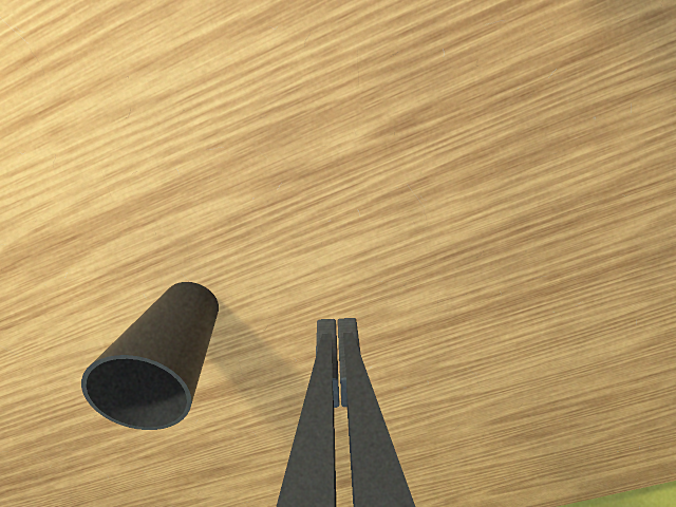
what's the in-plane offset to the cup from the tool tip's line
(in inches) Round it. left: 4 / down: 1
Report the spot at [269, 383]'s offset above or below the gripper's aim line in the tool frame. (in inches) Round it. down: 6
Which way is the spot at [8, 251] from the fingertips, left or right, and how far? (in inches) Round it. left: 10
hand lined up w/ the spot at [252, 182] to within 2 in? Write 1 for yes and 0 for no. 0
